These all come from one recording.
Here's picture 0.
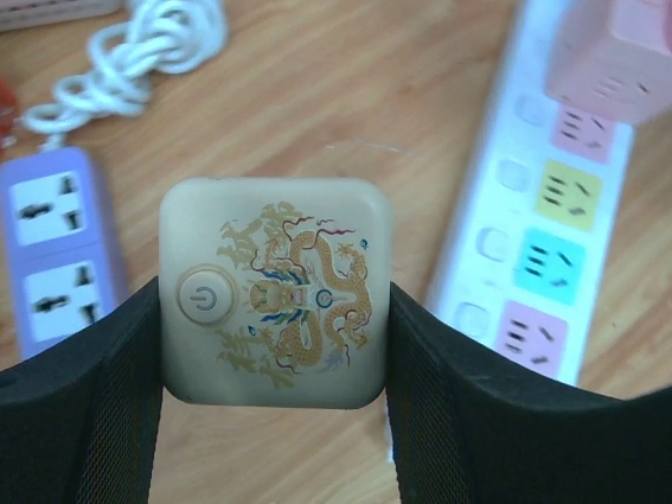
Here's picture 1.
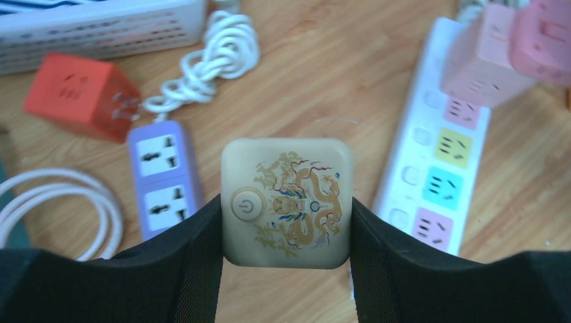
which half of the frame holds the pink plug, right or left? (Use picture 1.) right
